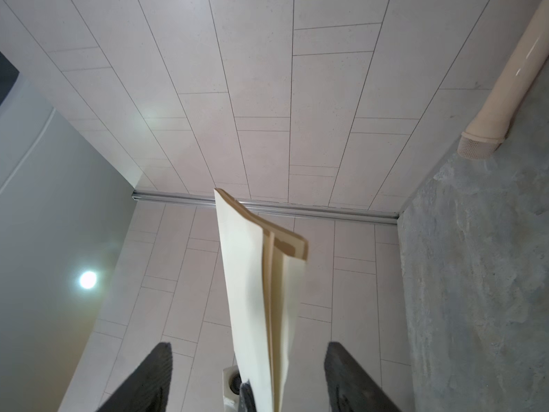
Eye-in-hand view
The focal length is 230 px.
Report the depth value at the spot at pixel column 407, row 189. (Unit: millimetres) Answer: roughly 700 mm
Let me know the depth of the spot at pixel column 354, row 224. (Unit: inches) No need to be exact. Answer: roughly 32 in
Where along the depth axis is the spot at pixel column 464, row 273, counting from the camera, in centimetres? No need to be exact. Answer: roughly 44 cm
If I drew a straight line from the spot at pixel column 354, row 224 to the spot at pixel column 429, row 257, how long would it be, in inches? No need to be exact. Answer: roughly 11 in
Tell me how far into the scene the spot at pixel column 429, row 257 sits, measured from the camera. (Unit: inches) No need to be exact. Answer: roughly 22 in
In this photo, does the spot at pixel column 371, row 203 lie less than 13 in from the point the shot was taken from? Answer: no
